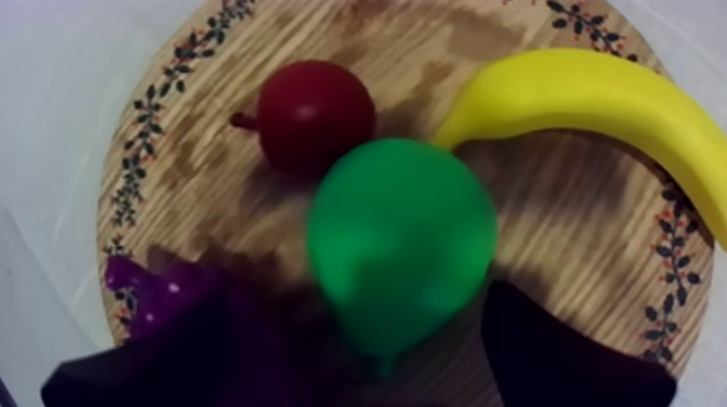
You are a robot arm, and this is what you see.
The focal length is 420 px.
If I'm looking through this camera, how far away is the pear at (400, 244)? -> 0.121 m
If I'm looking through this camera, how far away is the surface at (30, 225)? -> 0.212 m
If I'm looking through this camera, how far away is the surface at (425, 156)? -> 0.129 m
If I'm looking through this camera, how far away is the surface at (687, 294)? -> 0.143 m
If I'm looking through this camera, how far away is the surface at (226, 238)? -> 0.185 m
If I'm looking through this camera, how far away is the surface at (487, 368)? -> 0.162 m
